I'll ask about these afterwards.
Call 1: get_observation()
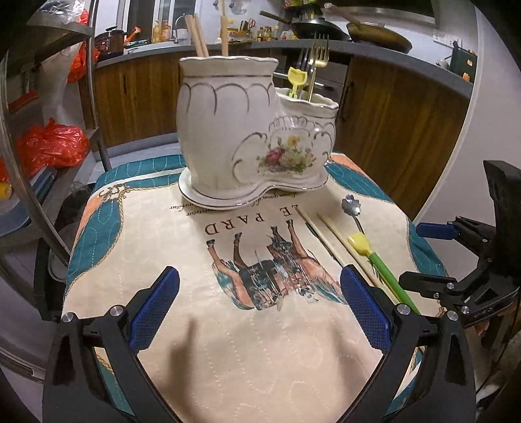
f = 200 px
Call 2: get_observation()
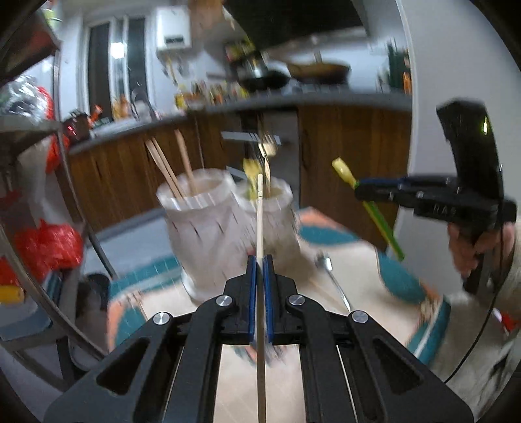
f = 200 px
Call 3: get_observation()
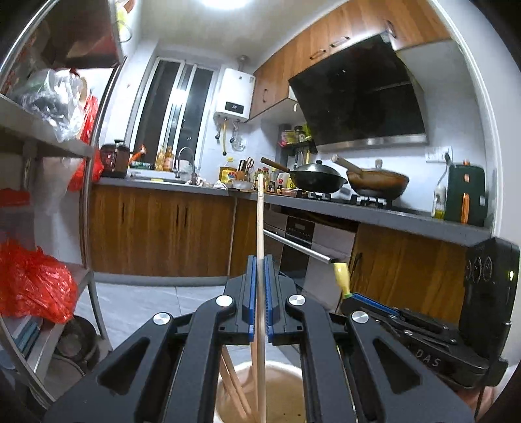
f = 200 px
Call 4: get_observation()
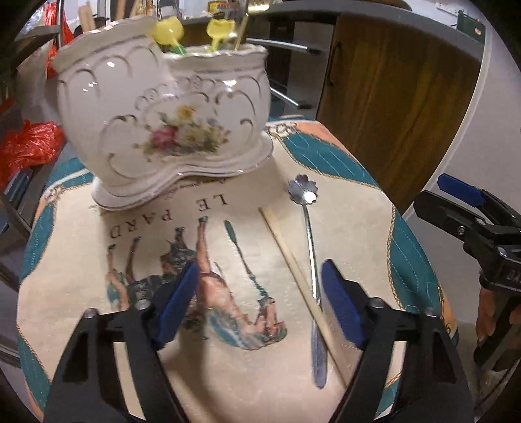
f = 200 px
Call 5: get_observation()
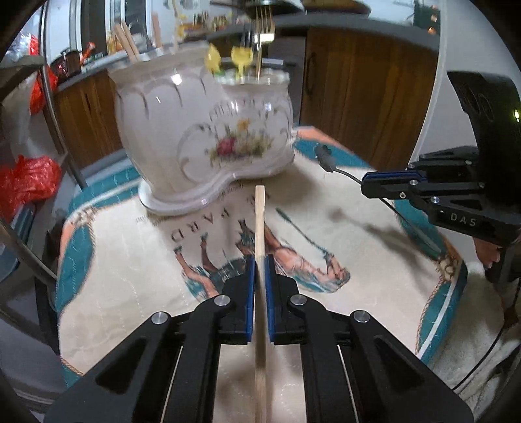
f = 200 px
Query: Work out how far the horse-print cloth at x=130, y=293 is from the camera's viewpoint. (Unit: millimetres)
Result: Looks like 132 mm.
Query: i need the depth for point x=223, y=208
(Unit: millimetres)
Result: Depth: 202 mm.
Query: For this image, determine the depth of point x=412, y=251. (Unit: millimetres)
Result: Somewhere near 159 mm.
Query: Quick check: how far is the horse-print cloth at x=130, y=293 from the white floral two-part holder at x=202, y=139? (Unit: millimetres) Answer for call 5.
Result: roughly 138 mm
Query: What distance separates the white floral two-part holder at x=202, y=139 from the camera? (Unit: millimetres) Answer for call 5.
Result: 141 mm from the camera.
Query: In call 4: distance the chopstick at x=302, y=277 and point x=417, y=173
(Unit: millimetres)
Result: Best guess: 408 mm.
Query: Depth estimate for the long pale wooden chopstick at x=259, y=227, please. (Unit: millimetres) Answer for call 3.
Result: It's roughly 148 mm from the lens.
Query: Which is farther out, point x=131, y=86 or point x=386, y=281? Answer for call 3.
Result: Point x=131, y=86 is further.
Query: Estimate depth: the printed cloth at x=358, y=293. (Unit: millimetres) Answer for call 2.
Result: 238 mm, roughly.
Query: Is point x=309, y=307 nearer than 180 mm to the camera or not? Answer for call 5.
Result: yes
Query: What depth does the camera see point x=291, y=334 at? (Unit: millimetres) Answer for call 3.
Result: I'd estimate 66 mm.
